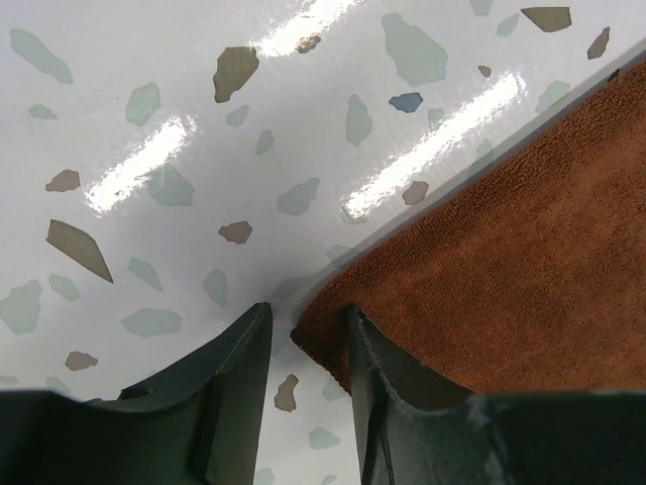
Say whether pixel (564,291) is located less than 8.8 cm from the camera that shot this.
No.

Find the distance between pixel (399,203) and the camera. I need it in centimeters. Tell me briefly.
The estimated depth of pixel (399,203) from the camera is 14.4 cm.

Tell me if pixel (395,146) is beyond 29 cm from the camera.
No.

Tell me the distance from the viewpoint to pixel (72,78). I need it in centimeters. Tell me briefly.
Relative to the camera, pixel (72,78) sits at a depth of 11.5 cm.

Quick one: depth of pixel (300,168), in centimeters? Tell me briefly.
Looking through the camera, pixel (300,168) is about 13.4 cm away.

